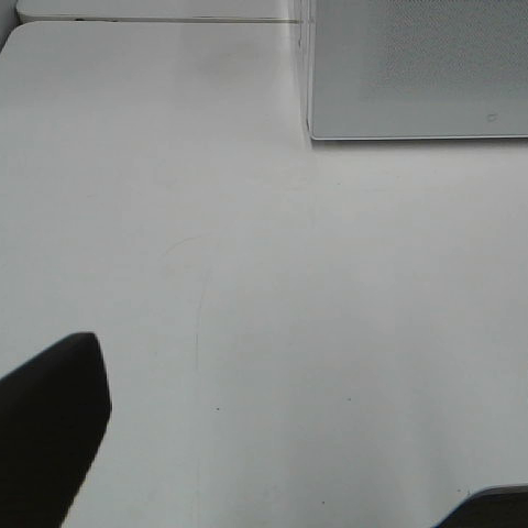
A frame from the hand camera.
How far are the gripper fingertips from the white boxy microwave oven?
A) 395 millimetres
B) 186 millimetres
A) 395 millimetres
